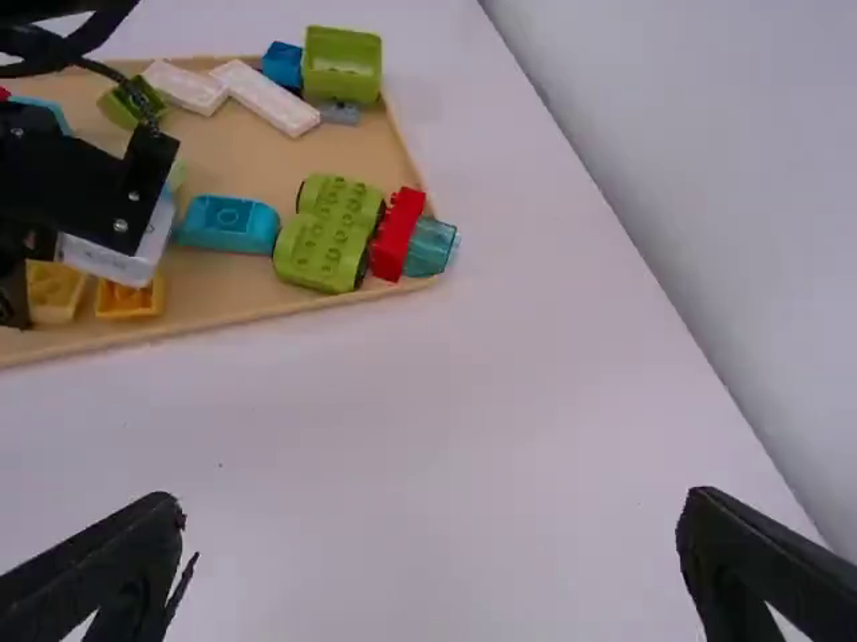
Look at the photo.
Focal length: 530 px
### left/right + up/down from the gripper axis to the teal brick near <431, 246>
0.1 centimetres left, then 3.6 centimetres down

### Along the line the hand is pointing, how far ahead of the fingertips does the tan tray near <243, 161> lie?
About 35.5 centimetres

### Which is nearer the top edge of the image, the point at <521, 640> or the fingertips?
The fingertips

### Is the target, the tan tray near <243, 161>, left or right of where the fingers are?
Left

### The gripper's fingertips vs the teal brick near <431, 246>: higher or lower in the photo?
Lower

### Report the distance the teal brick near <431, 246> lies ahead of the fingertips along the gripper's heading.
About 28.2 centimetres

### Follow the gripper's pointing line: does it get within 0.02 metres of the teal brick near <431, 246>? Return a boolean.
False

